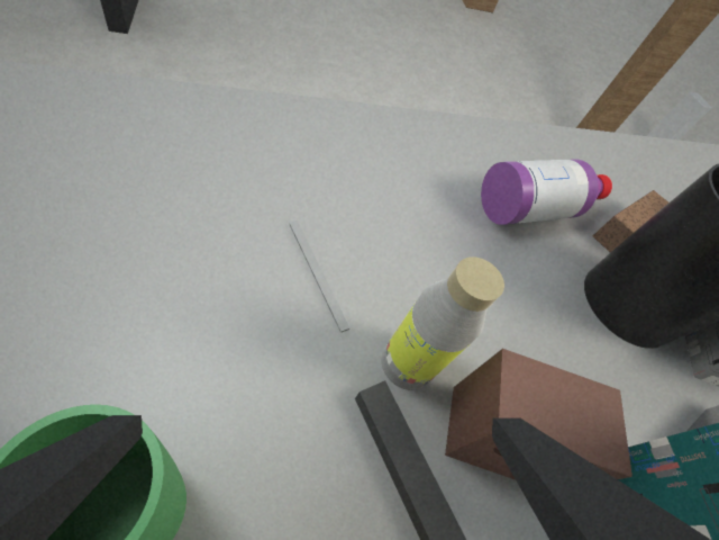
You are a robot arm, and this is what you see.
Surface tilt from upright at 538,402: 90 deg
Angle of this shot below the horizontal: 53 deg
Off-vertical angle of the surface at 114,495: 90 deg
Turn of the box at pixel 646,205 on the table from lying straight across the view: 36 deg
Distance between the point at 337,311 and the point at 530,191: 24 cm
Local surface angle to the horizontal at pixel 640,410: 0 deg
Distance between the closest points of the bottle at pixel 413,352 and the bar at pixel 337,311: 3 cm
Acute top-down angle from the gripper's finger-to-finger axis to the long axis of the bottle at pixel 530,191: 17 deg
